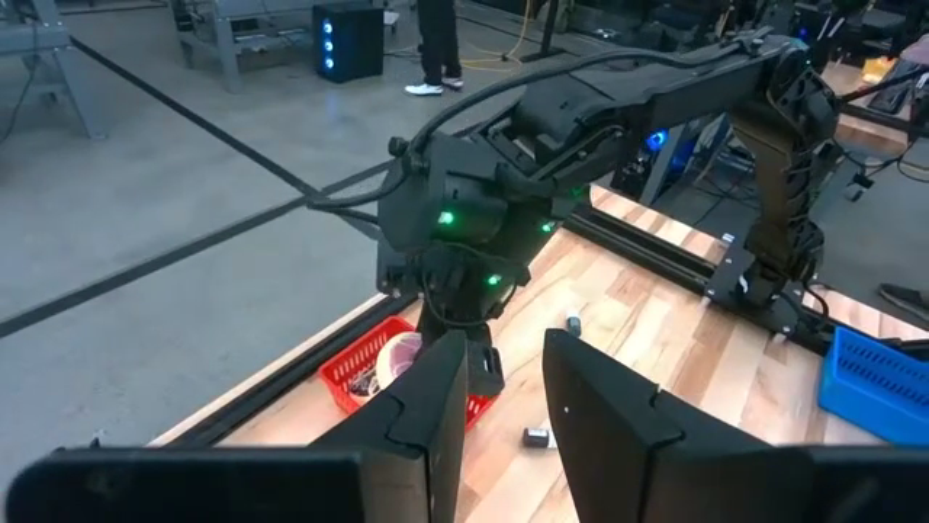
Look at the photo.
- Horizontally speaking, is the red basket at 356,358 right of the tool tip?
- No
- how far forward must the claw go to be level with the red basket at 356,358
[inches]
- Around 13.7 in forward.
